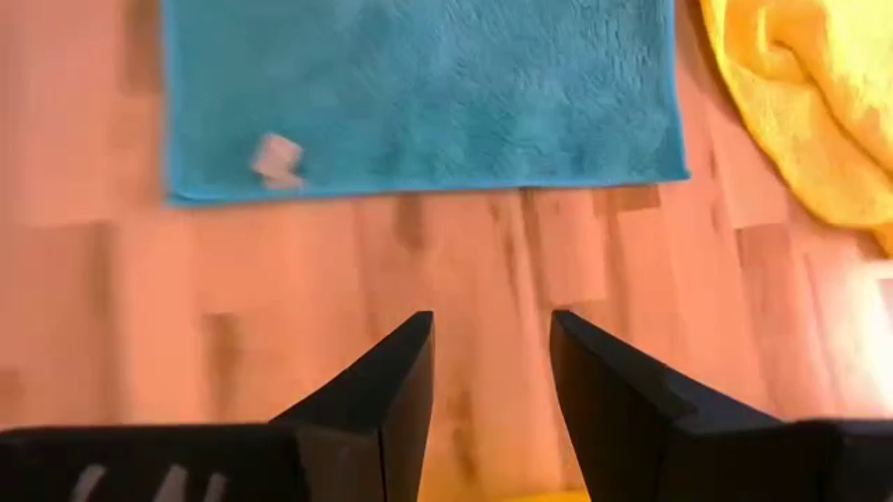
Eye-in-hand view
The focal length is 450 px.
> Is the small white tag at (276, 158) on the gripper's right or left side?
left
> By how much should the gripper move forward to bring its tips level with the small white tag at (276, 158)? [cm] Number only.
15.6
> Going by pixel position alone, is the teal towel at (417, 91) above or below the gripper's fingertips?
above
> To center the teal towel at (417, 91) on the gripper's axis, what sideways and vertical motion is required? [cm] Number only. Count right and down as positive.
[-3.1, -5.1]
